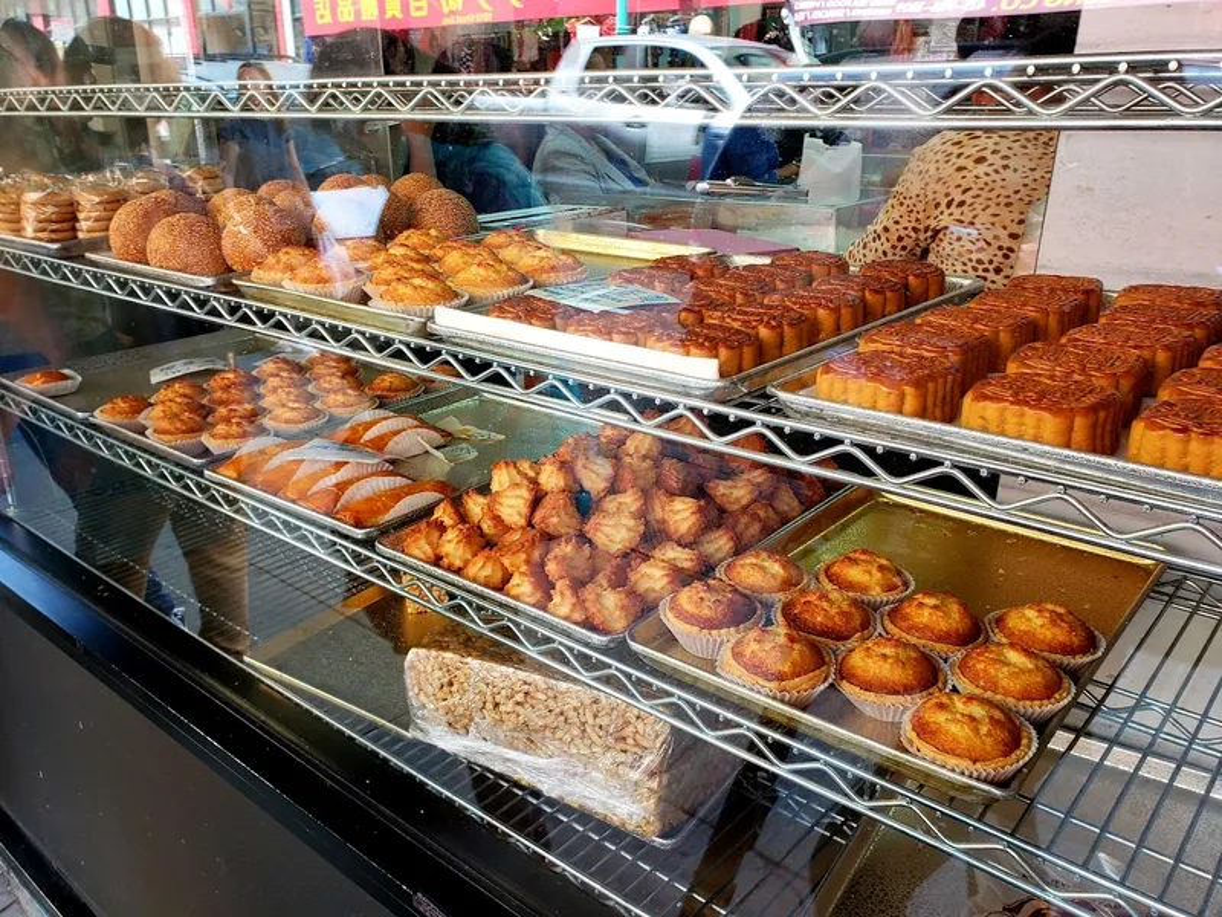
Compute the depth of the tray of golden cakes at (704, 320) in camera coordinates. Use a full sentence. The camera sees the tray of golden cakes at (704, 320) at a depth of 975 millimetres.
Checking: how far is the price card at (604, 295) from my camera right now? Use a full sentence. The camera sees the price card at (604, 295) at a depth of 1019 millimetres.
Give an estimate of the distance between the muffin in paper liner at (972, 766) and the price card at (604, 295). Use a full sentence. The estimated distance from the price card at (604, 295) to the muffin in paper liner at (972, 766) is 407 millimetres.
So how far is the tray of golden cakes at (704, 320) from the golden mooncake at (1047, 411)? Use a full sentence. The distance of the tray of golden cakes at (704, 320) from the golden mooncake at (1047, 411) is about 256 millimetres.
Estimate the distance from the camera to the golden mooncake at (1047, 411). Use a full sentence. The golden mooncake at (1047, 411) lies at roughly 801 millimetres from the camera.
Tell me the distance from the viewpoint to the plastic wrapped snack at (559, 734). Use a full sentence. Seen from the camera, the plastic wrapped snack at (559, 734) lies at a depth of 1067 millimetres.
